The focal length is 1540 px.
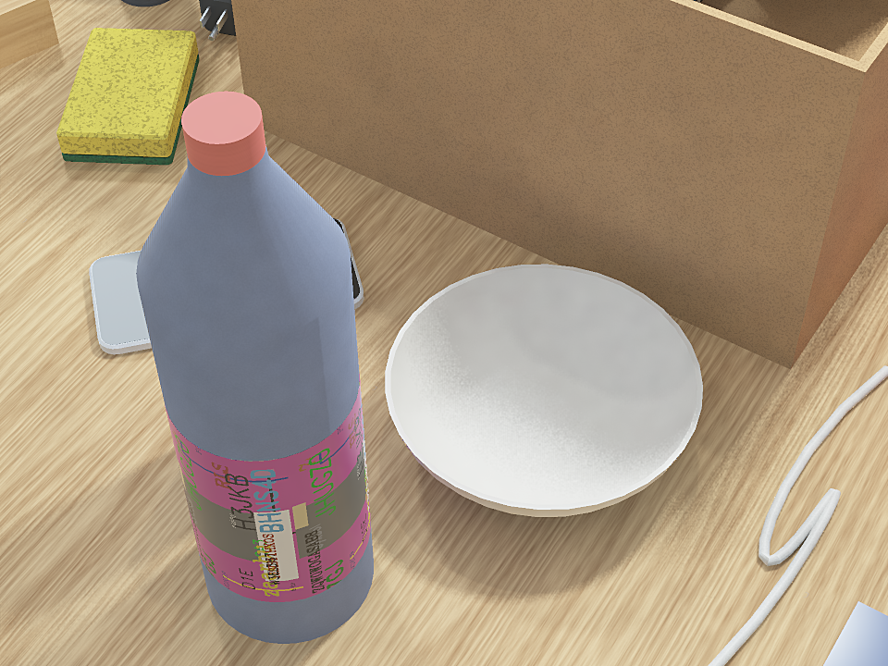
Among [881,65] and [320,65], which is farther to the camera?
[320,65]

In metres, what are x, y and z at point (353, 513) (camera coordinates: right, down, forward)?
(-0.043, 0.086, 0.735)

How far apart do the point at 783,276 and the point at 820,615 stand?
0.613ft

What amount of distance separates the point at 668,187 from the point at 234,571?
12.62 inches

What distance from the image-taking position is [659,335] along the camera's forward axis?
0.874 m

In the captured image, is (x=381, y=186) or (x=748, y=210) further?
(x=381, y=186)

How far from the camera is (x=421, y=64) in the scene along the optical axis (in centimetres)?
90.8

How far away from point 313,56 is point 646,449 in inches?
12.78

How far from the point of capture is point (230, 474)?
676mm

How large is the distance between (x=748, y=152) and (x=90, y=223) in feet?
1.389

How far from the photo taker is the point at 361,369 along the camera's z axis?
90.1 centimetres

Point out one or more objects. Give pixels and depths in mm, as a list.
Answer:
- bowl [543, 389]: 885 mm
- bottle [260, 380]: 626 mm

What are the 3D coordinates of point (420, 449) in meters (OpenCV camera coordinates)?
(-0.013, 0.062, 0.831)

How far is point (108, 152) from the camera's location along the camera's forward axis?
1011mm

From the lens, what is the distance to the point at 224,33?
3.628 feet

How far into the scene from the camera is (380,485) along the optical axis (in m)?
0.847

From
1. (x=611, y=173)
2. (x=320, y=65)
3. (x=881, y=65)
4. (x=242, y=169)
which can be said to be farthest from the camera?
(x=320, y=65)

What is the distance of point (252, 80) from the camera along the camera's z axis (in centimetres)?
101.1
